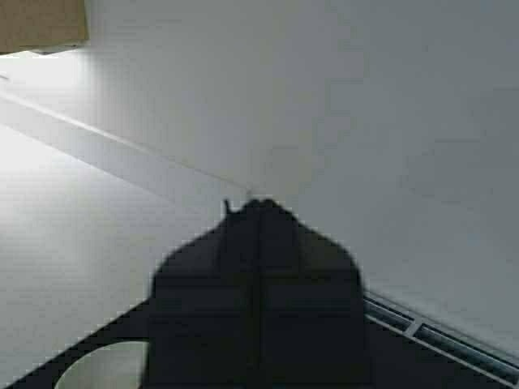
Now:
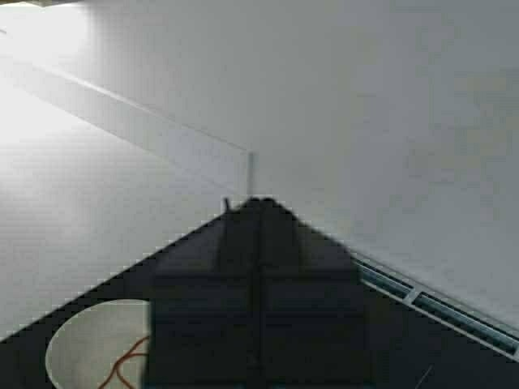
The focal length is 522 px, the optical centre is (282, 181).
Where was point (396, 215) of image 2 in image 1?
[395, 248]
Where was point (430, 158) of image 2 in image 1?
[425, 190]
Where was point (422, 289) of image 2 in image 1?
[422, 321]
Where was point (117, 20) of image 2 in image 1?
[114, 63]
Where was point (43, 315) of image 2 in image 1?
[45, 361]
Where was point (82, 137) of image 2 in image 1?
[81, 178]
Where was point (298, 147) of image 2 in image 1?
[295, 182]
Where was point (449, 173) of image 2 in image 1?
[445, 205]
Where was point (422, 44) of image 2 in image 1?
[411, 79]
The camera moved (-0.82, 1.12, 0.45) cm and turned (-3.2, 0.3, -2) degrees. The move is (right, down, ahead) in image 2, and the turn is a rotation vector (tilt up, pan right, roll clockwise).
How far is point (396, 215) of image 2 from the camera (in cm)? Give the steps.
In image 1: (395, 248)
Lens distortion: small
Without the rotation = (395, 248) rotated by (3.2, -0.3, 2) degrees = (390, 222)
Parallax in y = 222 - 215 = 7 px, too small to triangulate
Estimated depth ≈ 78.7 cm
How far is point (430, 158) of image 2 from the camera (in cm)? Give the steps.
In image 1: (425, 190)
Lens distortion: small
Without the rotation = (425, 190) rotated by (3.2, -0.3, 2) degrees = (422, 166)
Parallax in x = 422 - 430 = -8 px, too small to triangulate
Estimated depth ≈ 71.7 cm
